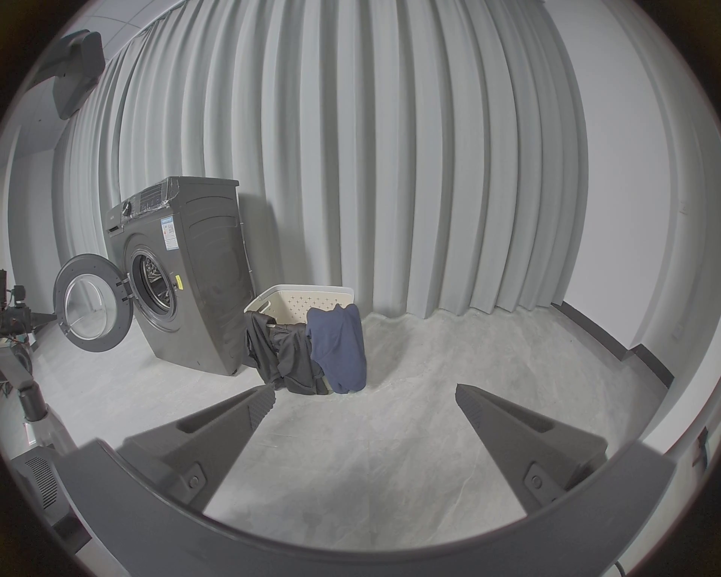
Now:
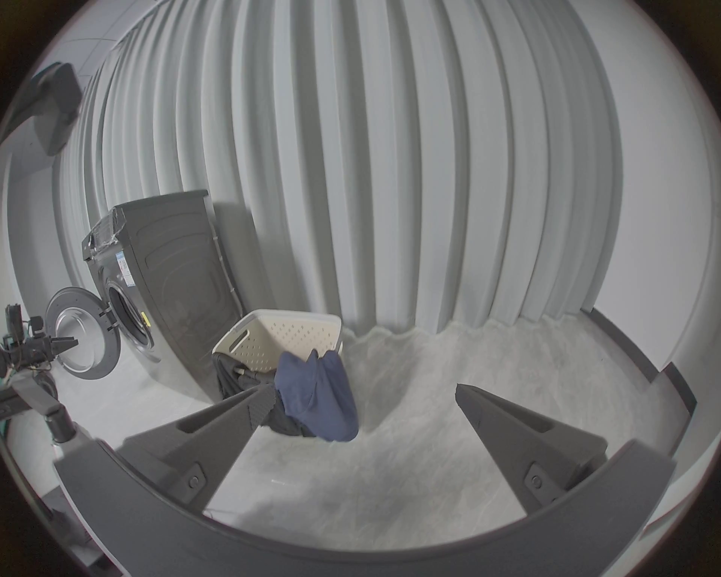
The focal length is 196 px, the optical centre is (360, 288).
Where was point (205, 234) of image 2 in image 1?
[234, 219]
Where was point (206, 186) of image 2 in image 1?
[232, 178]
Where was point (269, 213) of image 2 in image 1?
[289, 207]
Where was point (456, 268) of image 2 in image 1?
[440, 260]
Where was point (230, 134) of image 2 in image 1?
[259, 137]
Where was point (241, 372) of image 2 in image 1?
[272, 326]
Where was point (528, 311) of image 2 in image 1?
[503, 302]
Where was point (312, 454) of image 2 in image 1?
[324, 409]
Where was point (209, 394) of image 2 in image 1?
[224, 363]
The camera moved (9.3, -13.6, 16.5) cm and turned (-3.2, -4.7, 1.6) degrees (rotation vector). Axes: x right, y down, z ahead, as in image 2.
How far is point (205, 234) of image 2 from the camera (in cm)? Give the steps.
Same point in image 1: (234, 219)
Lens distortion: too large to triangulate
Estimated depth ≈ 65.4 cm
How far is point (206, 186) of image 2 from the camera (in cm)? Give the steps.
Same point in image 1: (232, 178)
Lens distortion: too large to triangulate
Estimated depth ≈ 66.4 cm
